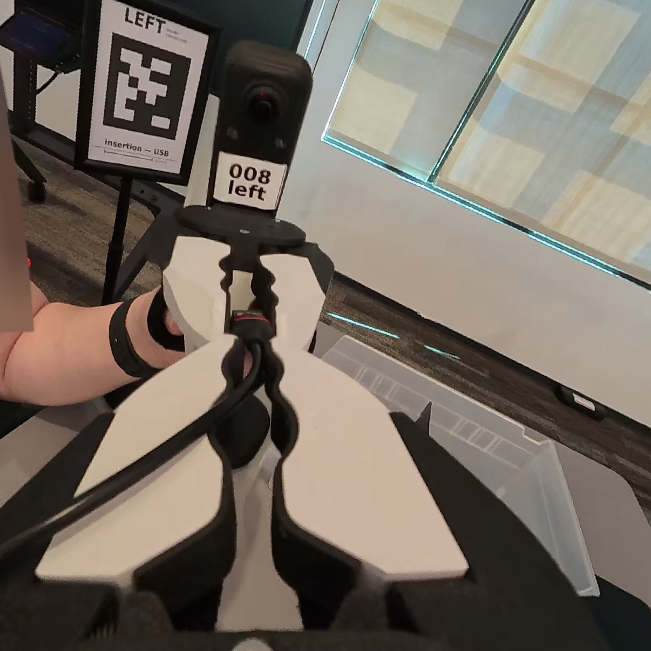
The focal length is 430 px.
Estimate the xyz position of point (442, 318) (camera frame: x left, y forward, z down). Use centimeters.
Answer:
(-73.7, 304.0, -1.9)

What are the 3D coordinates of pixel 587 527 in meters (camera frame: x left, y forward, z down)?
(-0.344, 0.625, 0.277)

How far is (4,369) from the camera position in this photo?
0.360 meters

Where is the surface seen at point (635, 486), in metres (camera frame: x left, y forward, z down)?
(-1.541, 2.418, 0.839)

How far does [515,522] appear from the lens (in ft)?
0.246

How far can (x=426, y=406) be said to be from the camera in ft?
1.890

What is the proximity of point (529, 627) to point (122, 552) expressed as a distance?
5.8 centimetres

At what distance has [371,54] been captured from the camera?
2645mm

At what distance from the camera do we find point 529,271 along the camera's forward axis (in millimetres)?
2846

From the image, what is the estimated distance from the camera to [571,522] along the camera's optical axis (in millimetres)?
443

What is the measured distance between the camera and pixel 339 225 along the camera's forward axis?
2947 mm

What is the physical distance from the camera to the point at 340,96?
2729mm

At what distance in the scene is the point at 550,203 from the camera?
2756 millimetres

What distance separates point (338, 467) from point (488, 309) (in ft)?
10.017

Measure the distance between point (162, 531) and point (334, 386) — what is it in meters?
0.053

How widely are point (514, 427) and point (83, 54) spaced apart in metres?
0.893
